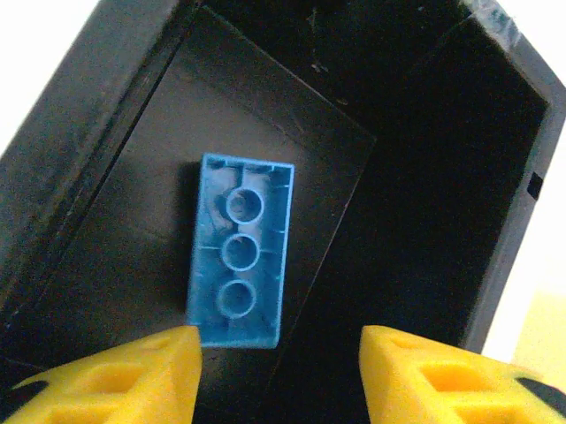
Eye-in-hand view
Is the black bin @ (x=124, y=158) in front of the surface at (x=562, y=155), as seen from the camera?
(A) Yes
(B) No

(A) Yes

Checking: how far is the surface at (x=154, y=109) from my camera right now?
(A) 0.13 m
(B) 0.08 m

(A) 0.13 m

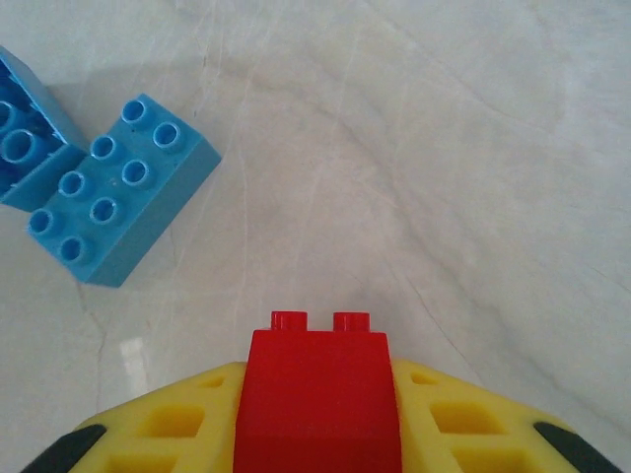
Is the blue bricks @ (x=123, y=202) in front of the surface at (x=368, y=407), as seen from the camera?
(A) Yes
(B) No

(B) No

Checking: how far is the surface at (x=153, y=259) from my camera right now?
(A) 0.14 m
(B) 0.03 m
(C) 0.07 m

(A) 0.14 m

